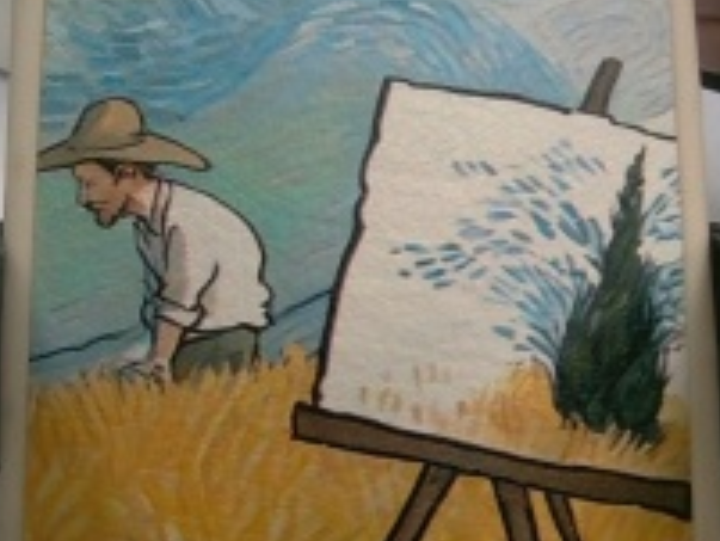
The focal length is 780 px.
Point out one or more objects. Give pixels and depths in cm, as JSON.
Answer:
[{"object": "case", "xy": [349, 331], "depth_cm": 8.0}]

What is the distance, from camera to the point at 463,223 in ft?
0.275

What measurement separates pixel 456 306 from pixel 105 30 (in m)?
0.051

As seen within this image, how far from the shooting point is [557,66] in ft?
0.294

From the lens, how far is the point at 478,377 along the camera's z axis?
0.268ft

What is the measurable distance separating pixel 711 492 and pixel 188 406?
56 mm

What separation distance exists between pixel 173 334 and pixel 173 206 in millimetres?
15

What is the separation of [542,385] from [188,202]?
0.140 feet

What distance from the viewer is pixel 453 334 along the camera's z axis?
0.082 m

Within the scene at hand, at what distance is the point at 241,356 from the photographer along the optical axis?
79mm

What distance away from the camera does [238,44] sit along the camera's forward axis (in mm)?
90

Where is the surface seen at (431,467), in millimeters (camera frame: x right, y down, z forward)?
(7, 20, 80)

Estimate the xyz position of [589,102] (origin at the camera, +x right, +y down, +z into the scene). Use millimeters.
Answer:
(25, -19, 89)

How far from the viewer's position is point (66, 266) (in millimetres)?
83

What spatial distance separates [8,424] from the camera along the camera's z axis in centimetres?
7.9
